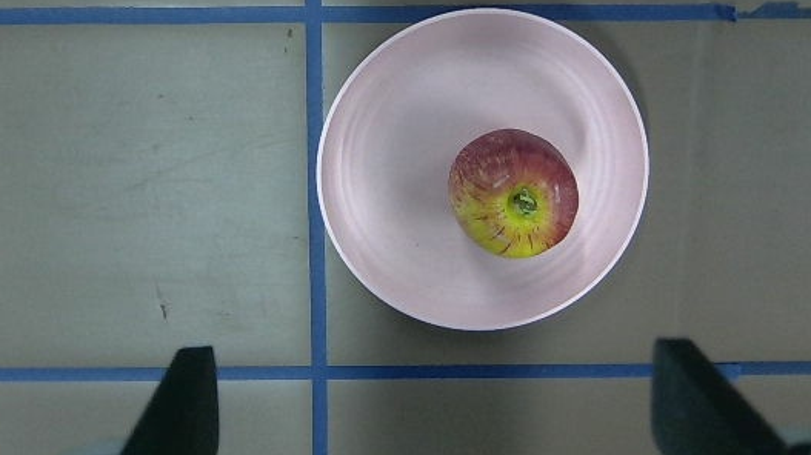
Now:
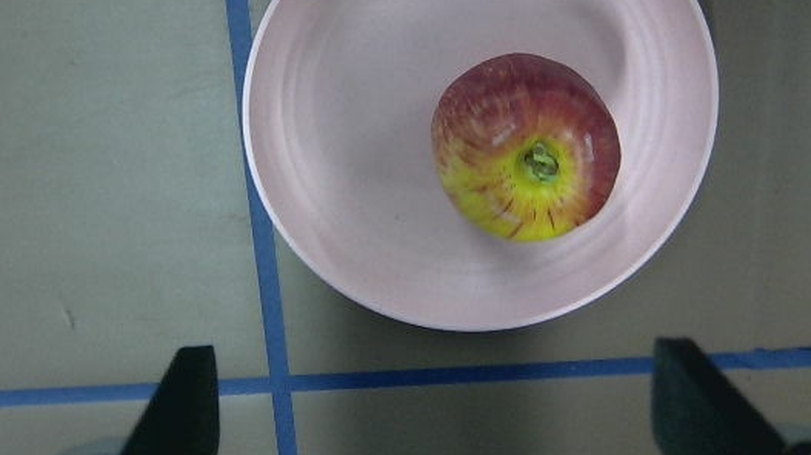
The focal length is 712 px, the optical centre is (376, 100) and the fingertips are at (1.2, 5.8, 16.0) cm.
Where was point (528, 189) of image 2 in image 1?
[516, 220]
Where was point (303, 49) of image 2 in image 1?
[360, 118]
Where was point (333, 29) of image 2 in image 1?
[381, 105]
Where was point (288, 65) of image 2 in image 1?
[348, 128]
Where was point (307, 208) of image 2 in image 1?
[353, 233]
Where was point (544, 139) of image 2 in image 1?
[527, 186]
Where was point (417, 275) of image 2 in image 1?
[430, 288]
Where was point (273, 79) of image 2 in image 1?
[337, 138]
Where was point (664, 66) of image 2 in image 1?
[612, 144]
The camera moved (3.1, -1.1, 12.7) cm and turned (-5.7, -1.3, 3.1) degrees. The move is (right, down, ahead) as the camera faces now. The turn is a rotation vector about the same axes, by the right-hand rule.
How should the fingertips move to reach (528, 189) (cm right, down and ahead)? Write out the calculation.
Same point in image 1: (516, 220)
Lens distortion: small
Corrected for the turn = (516, 220) rotated by (5.7, 1.3, -3.1) degrees = (536, 140)
Disparity in y = 140 − 189 = -49 px
Pixels from centre = 140 − 100 = 40 px
Depth = (focal length × move down − pixels from centre × move ahead) ÷ disparity = (712 × (-1.1) − 40 × 12.7) ÷ (-49) = (-783.2 − 508) ÷ (-49) = -1291.2 ÷ (-49) = 26.4 cm
Right of the camera = (x − centre x) × depth ÷ focal length = (528 − 376) × 26.4 ÷ 712 = 5.6 cm
Down from the camera = (y − centre y) × depth ÷ focal length = (189 − 100) × 26.4 ÷ 712 = 3.3 cm
From the fingertips = (right, down, depth) − fingertips = (5.6, 3.3, 26.4) − (1.2, 5.8, 16.0) = (4.4, -2.5, 10.4) cm
If I closed now, would that point be between the fingertips? no
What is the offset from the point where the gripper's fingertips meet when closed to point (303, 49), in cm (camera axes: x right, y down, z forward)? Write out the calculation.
Same point in image 1: (360, 118)
Lens distortion: small
Corrected for the turn = (360, 118) rotated by (5.7, 1.3, -3.1) degrees = (375, 48)
Disparity in x = 375 − 303 = 72 px
Pixels from centre = 375 − 376 = -1 px
Depth = (focal length × move right − pixels from centre × move ahead) ÷ disparity = (712 × 3.1 − (-1) × 12.7) ÷ 72 = (2207.2 − (-12.7)) ÷ 72 = 2219.9 ÷ 72 = 30.8 cm
Right of the camera = (x − centre x) × depth ÷ focal length = (303 − 376) × 30.8 ÷ 712 = -3.2 cm
Down from the camera = (y − centre y) × depth ÷ focal length = (49 − 100) × 30.8 ÷ 712 = -2.2 cm
From the fingertips = (right, down, depth) − fingertips = (-3.2, -2.2, 30.8) − (1.2, 5.8, 16.0) = (-4.4, -8.0, 14.8) cm
If I closed now, would that point be between the fingertips? no
